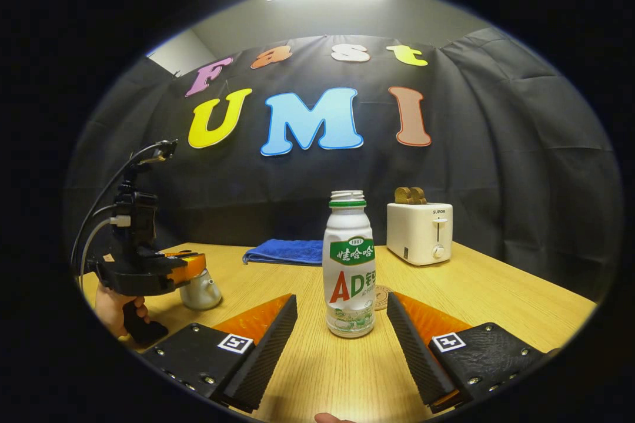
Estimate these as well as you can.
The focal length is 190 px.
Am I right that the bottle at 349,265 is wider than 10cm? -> Nope.
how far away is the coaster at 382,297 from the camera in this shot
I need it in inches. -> 11.7in.
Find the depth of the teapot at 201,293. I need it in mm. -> 219mm.
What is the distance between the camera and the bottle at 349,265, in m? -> 0.180m.
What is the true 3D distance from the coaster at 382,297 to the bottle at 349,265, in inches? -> 6.8in.
